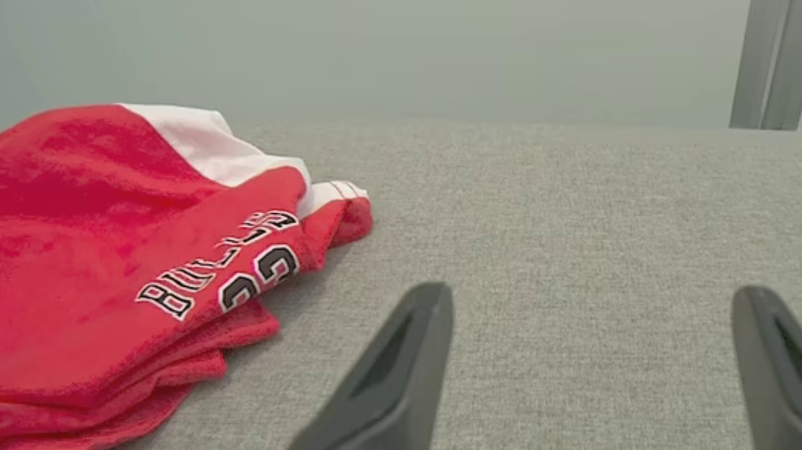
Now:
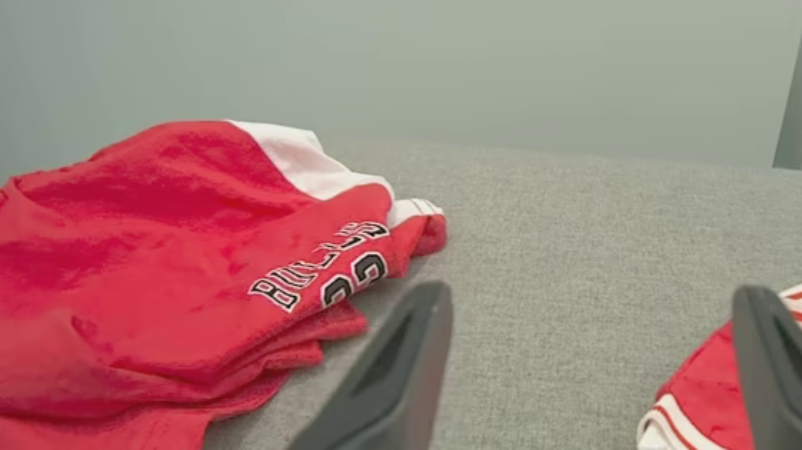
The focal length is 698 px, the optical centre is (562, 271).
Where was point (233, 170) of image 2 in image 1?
[129, 159]
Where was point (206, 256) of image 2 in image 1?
[100, 258]
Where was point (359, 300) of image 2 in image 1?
[271, 300]
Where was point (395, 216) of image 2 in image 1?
[310, 202]
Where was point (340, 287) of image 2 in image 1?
[243, 287]
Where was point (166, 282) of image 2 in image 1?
[54, 290]
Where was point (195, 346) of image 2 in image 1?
[72, 366]
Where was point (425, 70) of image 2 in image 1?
[359, 41]
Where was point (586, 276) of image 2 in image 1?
[527, 257]
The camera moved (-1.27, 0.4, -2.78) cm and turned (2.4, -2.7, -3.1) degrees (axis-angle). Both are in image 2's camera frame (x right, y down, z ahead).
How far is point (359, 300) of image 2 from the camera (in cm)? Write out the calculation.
Same point in image 1: (271, 300)
Lens distortion: small
Without the rotation = (271, 300) rotated by (-2.4, 2.7, 3.1) degrees = (306, 314)
Parallax in x = 306 - 359 = -53 px
Pixels from centre = 306 - 562 = -256 px
Depth = (focal length × move right - pixels from centre × move ahead) / parallax = (698 × (-1.27) - (-256) × (-2.78)) / (-53) = (-886.46 - 711.68) / (-53) = -1598.14 / (-53) = 30.2 cm
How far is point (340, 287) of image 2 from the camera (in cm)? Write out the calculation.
Same point in image 1: (243, 287)
Lens distortion: small
Without the rotation = (243, 287) rotated by (-2.4, 2.7, 3.1) degrees = (280, 300)
Parallax in x = 280 - 340 = -60 px
Pixels from centre = 280 - 562 = -282 px
Depth = (focal length × move right - pixels from centre × move ahead) / parallax = (698 × (-1.27) - (-282) × (-2.78)) / (-60) = (-886.46 - 783.96) / (-60) = -1670.42 / (-60) = 27.8 cm
